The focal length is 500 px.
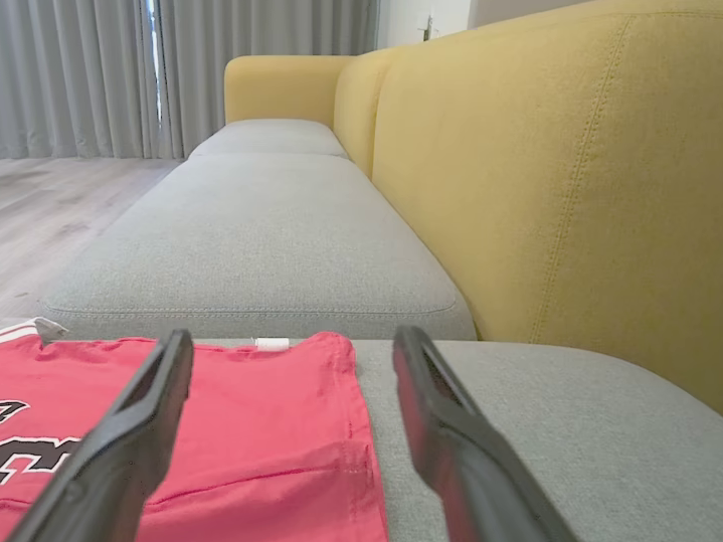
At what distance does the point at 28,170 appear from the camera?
2.853 metres

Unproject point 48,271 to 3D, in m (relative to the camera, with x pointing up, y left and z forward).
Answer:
(0.004, 0.981, 1.438)

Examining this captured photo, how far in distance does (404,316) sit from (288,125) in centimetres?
185.1

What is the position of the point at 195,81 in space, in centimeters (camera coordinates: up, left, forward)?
(128.2, 112.2, 331.1)

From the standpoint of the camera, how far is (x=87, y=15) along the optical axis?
3.080 meters

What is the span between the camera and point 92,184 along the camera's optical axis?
8.399 feet

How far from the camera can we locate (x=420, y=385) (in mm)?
93

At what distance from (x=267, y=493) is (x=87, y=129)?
12.365ft

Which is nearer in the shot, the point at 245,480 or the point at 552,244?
the point at 245,480

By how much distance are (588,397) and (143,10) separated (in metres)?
3.635

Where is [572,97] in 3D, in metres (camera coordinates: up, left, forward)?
(0.172, -0.206, 0.537)

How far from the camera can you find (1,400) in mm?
285

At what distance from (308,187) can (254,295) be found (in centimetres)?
51.5

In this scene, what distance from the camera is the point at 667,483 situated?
30.7 cm

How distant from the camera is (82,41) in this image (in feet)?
10.231

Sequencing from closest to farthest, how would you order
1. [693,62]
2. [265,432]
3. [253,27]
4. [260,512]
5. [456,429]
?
[456,429] < [260,512] < [265,432] < [693,62] < [253,27]

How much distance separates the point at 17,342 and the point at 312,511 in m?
0.288

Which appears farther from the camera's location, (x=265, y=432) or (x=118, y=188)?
(x=118, y=188)

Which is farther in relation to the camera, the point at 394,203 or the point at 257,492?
the point at 394,203

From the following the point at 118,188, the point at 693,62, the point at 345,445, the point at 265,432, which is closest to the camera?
the point at 345,445

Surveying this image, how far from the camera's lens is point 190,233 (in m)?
0.704

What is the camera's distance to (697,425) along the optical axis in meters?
0.384

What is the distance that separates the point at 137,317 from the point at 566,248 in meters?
0.476
